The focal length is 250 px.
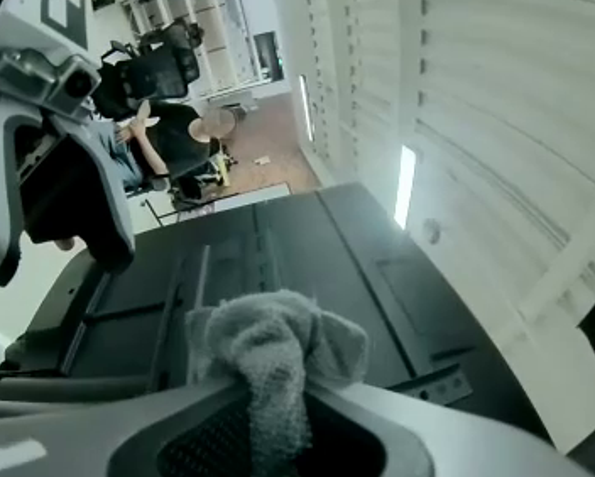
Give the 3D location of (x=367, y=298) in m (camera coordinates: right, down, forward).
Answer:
(0.091, 0.077, 0.320)

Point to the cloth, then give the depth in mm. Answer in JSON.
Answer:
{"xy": [272, 357], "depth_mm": 92}

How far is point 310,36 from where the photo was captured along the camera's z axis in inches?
156.68

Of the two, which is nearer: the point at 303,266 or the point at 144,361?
the point at 144,361

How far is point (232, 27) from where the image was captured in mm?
3735

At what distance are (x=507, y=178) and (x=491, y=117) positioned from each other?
1.300 ft

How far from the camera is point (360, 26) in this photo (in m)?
2.455

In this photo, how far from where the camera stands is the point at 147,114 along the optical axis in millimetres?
1481

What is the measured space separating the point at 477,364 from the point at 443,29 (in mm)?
2179

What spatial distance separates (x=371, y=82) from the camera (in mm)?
2734

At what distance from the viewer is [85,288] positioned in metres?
0.381

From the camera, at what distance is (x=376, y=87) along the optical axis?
266.7 centimetres

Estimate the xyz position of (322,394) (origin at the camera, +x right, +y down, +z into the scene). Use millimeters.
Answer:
(9, 55, 82)

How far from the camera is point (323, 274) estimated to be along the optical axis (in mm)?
359

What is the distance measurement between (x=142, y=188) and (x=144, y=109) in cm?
56.4

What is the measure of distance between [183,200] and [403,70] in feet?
11.245

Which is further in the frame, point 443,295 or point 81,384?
point 443,295

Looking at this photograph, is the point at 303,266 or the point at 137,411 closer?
the point at 137,411
